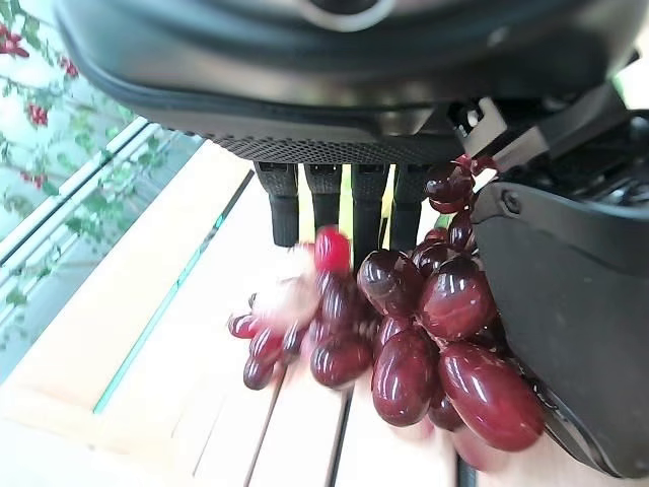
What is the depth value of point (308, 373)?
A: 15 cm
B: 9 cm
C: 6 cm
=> A
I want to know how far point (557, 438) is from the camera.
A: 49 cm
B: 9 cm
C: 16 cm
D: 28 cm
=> B
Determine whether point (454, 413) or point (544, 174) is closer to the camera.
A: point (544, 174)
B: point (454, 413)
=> A
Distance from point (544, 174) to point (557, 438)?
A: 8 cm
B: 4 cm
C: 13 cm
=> A
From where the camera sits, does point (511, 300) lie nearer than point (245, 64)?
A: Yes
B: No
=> B
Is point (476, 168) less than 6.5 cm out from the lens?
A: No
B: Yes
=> A
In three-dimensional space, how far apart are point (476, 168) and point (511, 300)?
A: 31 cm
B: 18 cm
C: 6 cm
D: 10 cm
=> C
